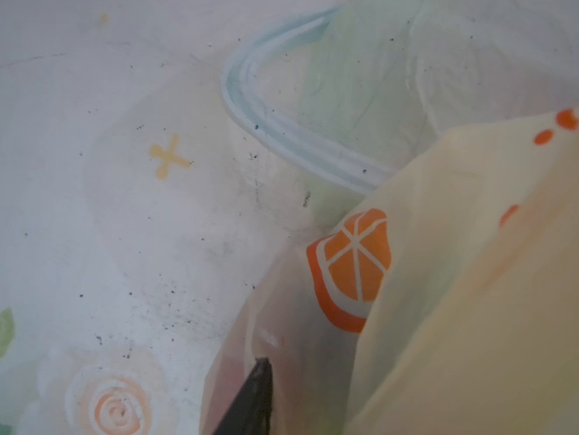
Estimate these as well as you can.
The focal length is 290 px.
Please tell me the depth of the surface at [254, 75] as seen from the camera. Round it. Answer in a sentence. Along the camera's viewing axis, the surface at [254, 75] is 16 cm out.
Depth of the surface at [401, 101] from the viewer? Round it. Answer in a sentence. From where the picture was taken, the surface at [401, 101] is about 15 cm away.
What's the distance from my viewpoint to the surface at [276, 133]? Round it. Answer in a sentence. Relative to the camera, the surface at [276, 133] sits at a depth of 16 cm.
